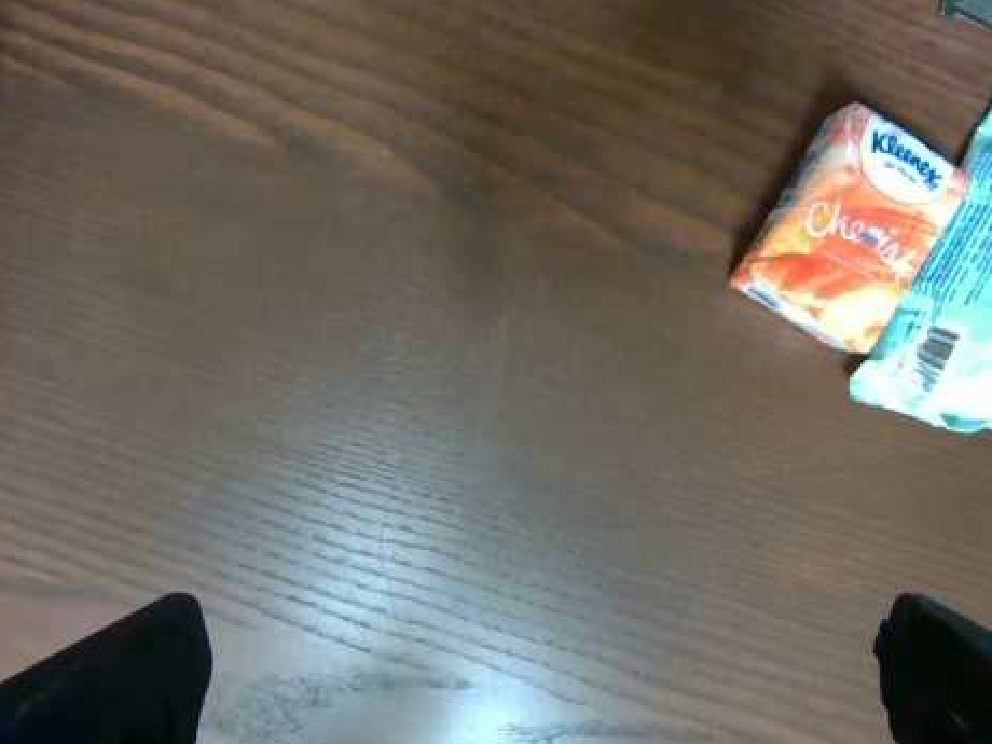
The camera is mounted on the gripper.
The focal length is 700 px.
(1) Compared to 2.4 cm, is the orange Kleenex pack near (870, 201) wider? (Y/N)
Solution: Y
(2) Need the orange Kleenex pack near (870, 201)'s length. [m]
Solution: 0.074 m
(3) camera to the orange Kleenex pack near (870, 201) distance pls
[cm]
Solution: 24.0 cm
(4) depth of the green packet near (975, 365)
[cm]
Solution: 24.8 cm
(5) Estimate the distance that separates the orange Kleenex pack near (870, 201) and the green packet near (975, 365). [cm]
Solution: 7.1 cm
